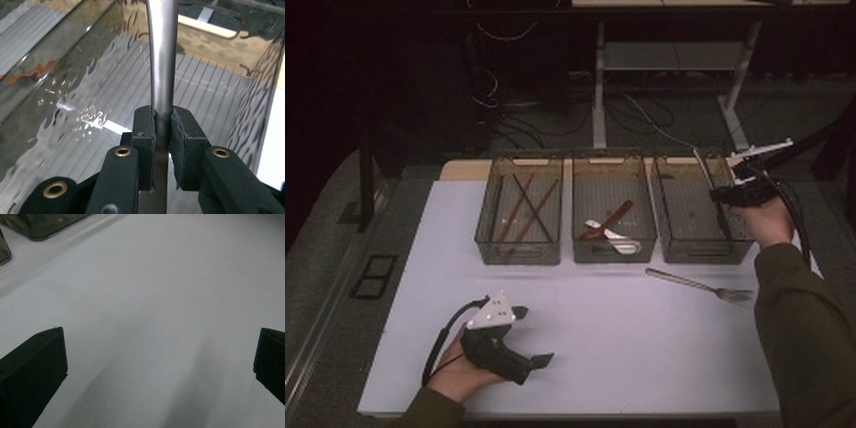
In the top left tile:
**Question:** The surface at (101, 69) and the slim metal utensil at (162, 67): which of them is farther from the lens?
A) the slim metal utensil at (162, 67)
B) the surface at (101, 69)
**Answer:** B)

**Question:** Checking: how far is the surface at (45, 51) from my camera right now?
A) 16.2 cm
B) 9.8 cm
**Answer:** A)

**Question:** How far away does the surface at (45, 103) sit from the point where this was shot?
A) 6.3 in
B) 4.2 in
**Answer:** A)

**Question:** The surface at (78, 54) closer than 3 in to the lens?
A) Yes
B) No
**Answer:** B)

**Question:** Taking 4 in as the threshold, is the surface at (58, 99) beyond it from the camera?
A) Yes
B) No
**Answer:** A)

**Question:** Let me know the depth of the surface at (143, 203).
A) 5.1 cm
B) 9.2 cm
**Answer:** B)

